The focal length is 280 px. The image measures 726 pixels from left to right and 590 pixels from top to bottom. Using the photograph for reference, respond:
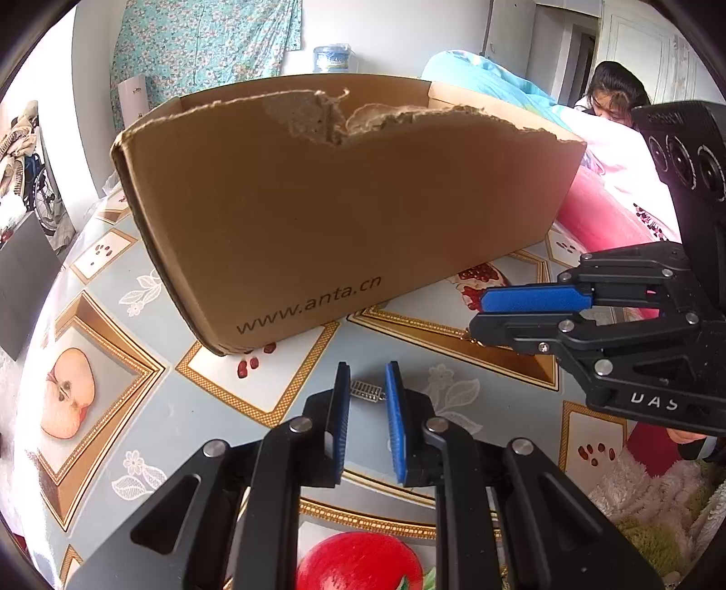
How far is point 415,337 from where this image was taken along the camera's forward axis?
0.490 feet

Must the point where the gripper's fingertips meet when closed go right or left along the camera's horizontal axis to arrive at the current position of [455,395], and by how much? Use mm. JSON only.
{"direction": "right", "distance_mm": 46}

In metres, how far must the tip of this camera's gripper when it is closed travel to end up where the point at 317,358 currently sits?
0.03

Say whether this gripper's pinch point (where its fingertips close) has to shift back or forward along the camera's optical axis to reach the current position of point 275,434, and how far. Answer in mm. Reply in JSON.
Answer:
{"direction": "back", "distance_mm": 58}

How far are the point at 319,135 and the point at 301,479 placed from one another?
0.10m

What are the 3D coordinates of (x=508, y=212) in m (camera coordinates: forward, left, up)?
(0.158, -0.095, 0.061)

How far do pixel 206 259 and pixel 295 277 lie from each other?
0.04 meters

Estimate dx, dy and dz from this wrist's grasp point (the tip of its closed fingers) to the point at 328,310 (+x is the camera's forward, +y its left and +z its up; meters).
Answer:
(0.013, 0.018, 0.033)

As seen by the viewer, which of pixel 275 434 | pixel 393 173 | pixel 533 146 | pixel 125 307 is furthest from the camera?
pixel 125 307

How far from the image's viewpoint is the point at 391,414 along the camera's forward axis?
0.298 ft

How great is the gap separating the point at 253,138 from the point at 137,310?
154mm

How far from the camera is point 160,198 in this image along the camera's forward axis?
0.06 metres

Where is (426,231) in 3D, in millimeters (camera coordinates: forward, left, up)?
(134, -31, 38)

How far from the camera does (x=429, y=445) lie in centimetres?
7.2

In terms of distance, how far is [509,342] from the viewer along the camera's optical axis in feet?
0.37

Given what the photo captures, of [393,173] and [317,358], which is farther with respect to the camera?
[317,358]

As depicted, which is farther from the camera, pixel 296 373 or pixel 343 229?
pixel 296 373

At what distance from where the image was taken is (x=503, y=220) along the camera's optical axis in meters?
0.16

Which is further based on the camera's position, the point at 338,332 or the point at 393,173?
the point at 338,332

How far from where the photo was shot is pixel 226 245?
3.41 inches

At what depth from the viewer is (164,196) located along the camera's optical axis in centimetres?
6.2

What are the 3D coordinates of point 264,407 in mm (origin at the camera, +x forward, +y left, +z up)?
(118, 46, -47)

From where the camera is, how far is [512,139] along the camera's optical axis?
0.11m

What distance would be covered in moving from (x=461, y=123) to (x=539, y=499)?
0.417ft

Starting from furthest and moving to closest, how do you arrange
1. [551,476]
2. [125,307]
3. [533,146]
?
[125,307]
[533,146]
[551,476]

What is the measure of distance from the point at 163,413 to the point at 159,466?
0.093ft

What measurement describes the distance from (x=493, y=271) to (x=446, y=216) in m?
0.08
